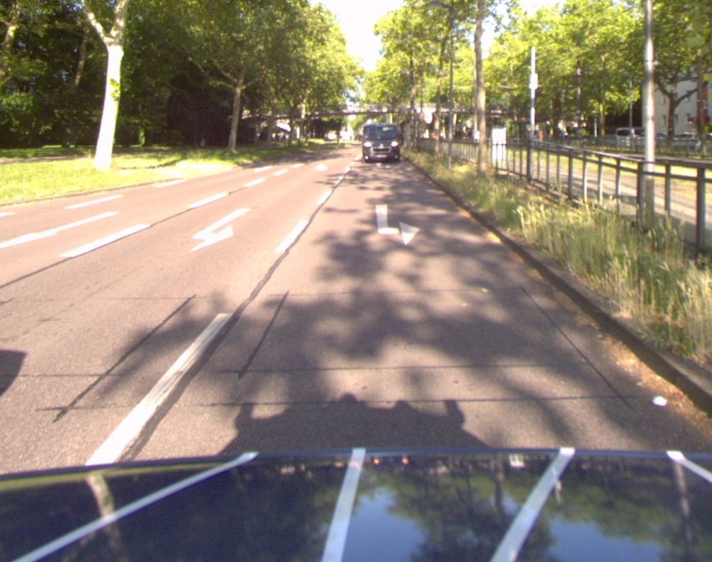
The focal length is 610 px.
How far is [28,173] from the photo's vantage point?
19544 millimetres

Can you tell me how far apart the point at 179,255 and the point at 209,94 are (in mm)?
49472

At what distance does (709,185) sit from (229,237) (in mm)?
13128

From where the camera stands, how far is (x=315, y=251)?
30.1ft

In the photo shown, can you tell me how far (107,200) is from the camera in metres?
17.2

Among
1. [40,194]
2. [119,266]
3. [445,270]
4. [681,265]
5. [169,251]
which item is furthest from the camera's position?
[40,194]

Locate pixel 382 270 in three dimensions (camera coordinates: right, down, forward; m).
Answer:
(0.30, -0.16, 7.80)

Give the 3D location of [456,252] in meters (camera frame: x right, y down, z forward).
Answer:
(1.37, -0.42, 8.68)

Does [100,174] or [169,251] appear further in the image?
[100,174]

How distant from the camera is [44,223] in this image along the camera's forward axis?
1290 cm

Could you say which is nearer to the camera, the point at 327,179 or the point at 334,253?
the point at 334,253

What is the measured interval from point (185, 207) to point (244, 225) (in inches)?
160

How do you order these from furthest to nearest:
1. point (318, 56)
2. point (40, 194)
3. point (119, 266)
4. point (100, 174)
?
point (318, 56) → point (100, 174) → point (40, 194) → point (119, 266)

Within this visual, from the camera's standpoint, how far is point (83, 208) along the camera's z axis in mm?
15389

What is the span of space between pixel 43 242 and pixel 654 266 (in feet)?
31.0

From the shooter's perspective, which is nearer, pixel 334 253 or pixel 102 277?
pixel 102 277

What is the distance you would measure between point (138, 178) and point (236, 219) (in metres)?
10.2

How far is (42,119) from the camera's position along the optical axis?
3575 centimetres

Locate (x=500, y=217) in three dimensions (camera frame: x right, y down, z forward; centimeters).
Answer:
(224, -100, 965)

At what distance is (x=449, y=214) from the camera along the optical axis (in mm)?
12389

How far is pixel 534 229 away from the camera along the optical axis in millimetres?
7893

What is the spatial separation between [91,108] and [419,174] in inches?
1032

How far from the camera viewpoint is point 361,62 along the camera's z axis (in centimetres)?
6056
